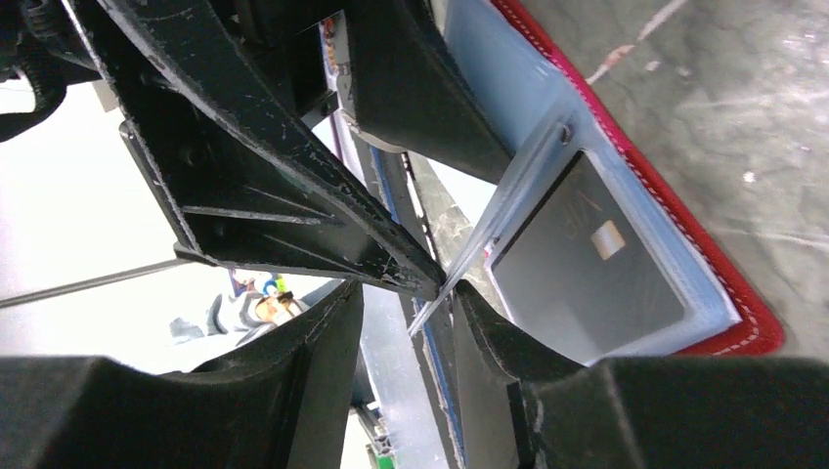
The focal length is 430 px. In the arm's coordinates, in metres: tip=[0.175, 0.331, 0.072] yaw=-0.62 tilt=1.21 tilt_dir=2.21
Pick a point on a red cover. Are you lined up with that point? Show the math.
Red cover: at (752, 337)
Where the gripper would land if lowered vertically: (547, 250)
Offset right in the picture ≈ 0.073 m
Offset up in the picture ≈ 0.023 m (as if seen from straight overhead; perspective puts the point's pixel below the landing spot)
Picture right, in the arm's axes = (cos(yaw), sin(yaw)) = (cos(-0.62), sin(-0.62)) = (0.814, -0.581)
Picture up, in the arm's axes = (-sin(yaw), cos(yaw)) = (0.581, 0.814)
Move = offset right * picture right + offset up * picture up = 0.073 * (0.814, -0.581) + 0.023 * (0.581, 0.814) = (0.073, -0.024) m
Target = tip + move = (0.175, 0.331) + (0.073, -0.024) = (0.248, 0.307) m
Length of the move = sqrt(0.073^2 + (-0.024)^2) = 0.077 m
Lined up (within 0.02 m)? 0.077 >= 0.02, so no
